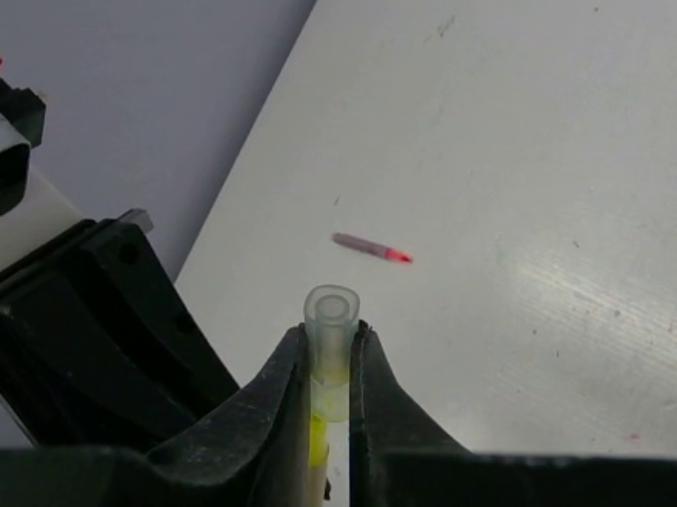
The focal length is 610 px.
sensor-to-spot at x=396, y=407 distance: 93 mm
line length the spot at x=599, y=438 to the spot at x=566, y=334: 79 mm
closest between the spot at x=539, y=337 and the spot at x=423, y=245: The spot at x=539, y=337
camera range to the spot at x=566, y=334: 450 mm
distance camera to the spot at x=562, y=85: 519 mm
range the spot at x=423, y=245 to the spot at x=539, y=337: 148 mm
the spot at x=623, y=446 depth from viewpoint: 399 mm
